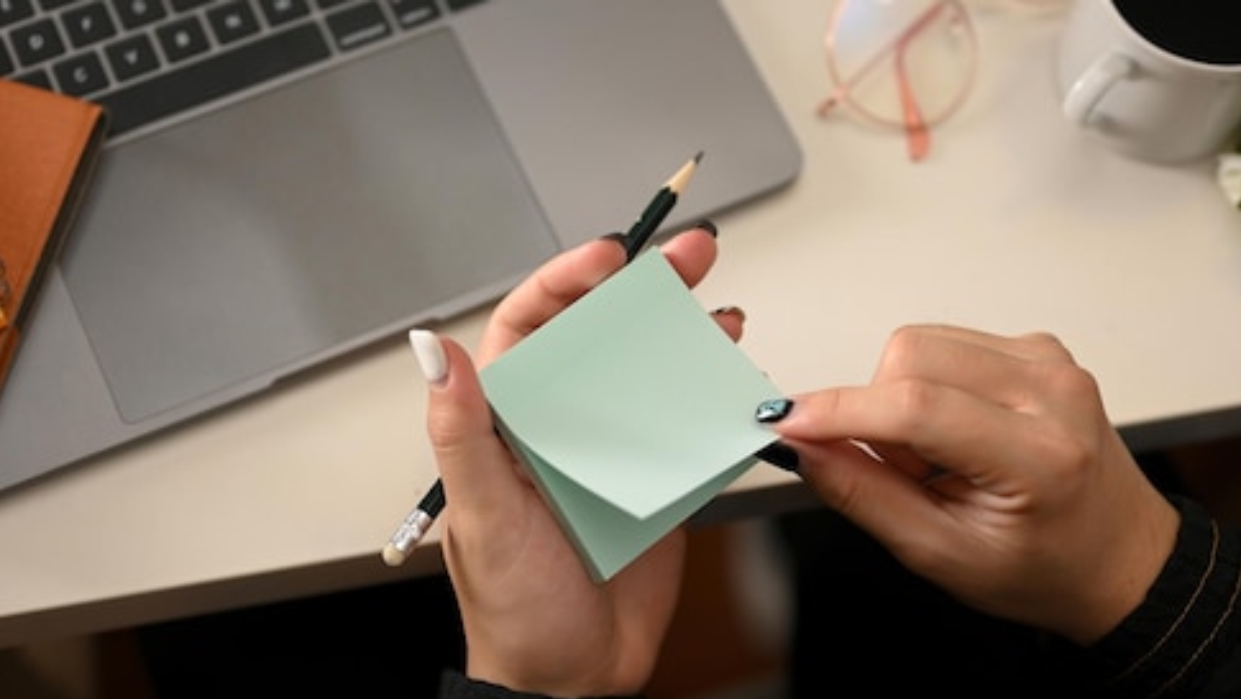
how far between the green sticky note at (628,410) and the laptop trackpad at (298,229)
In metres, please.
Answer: 0.174
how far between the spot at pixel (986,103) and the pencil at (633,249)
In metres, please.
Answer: 0.181
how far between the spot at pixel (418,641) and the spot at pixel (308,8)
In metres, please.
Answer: 0.268
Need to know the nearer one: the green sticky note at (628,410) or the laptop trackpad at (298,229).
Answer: green sticky note
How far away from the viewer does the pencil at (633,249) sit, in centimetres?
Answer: 73.3
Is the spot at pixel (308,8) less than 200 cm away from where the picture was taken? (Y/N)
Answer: Y
